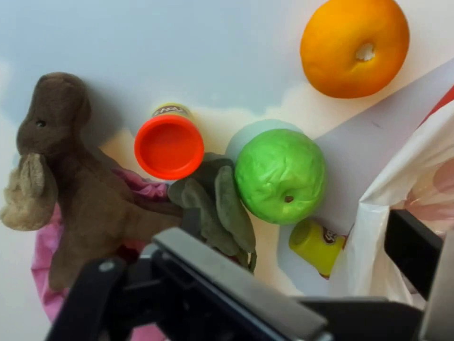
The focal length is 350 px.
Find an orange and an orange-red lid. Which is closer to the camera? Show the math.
Orange: pixel (354, 38), depth ≈ 22.4 cm
Orange-red lid: pixel (168, 146), depth ≈ 28.0 cm
Compare the depths: 22.4 < 28.0
Closer to the camera: orange
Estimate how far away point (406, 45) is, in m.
0.235
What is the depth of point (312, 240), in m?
0.346
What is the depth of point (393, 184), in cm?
26.5
